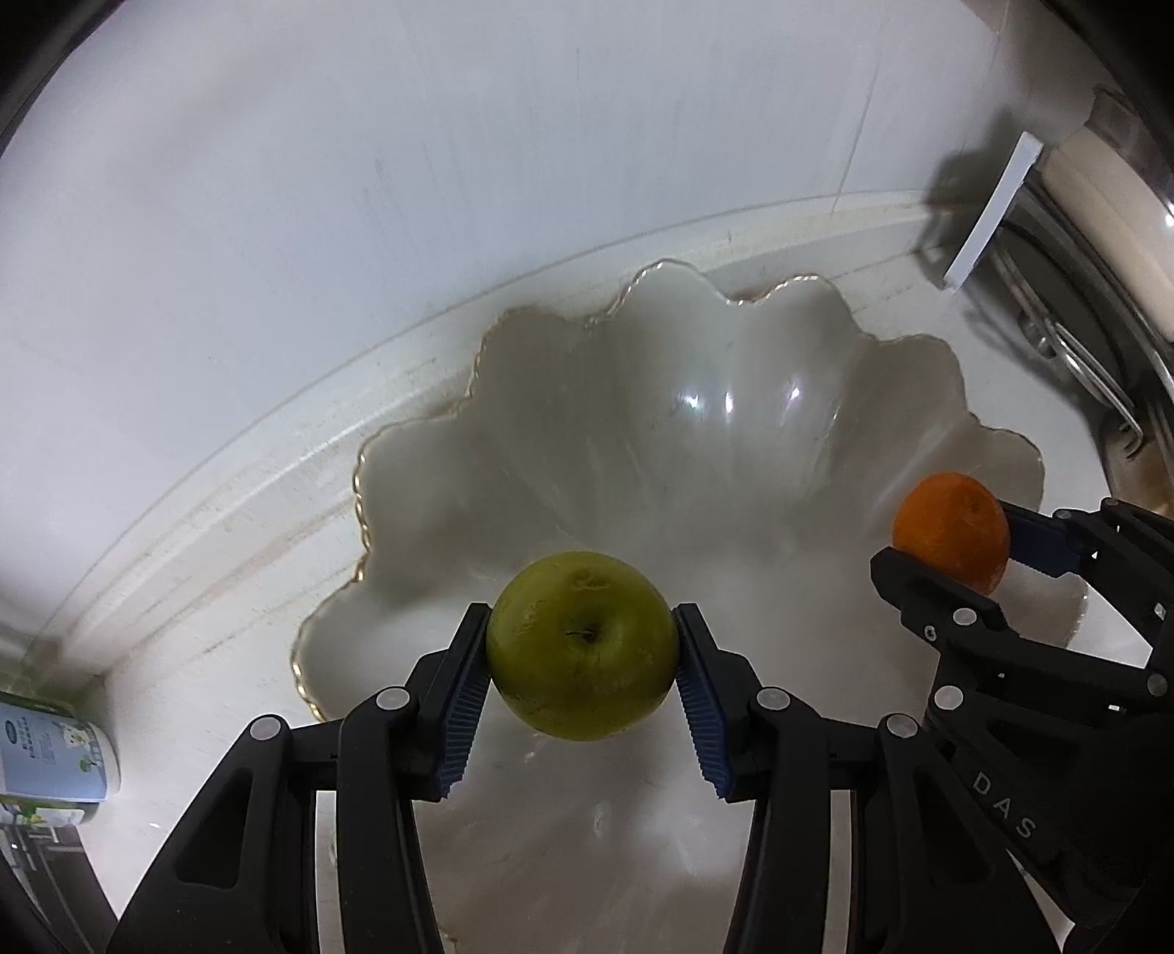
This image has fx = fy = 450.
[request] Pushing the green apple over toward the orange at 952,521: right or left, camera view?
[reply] right
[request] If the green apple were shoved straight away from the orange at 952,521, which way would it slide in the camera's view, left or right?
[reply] left
